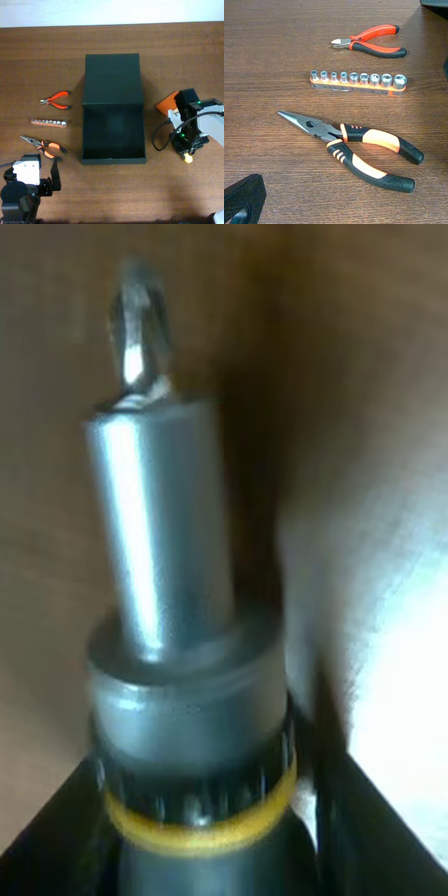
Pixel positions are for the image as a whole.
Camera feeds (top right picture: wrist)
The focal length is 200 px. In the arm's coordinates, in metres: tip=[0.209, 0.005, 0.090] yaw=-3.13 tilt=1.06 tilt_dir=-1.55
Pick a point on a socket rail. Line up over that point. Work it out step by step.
Socket rail: pixel (358, 81)
Going straight down, the gripper lands at: (361, 215)
Offset right in the image ≈ -0.005 m
Offset up in the image ≈ 0.150 m
Image right, in the arm's axes = (cos(yaw), sin(yaw)) = (cos(-3.13), sin(-3.13)) = (-1.000, -0.012)
Image up, in the arm's axes = (-sin(yaw), cos(yaw)) = (0.012, -1.000)
Move = offset right × image right + offset up × image up = -0.005 × (-1.000, -0.012) + 0.150 × (0.012, -1.000) = (0.007, -0.150) m
New position = tip + move = (0.209, 0.005) + (0.007, -0.150) = (0.216, -0.145) m
Distance to move = √(0.007² + (-0.150)²) = 0.150 m
Already lined up (within 0.02 m)? 0.150 ≥ 0.02, so no
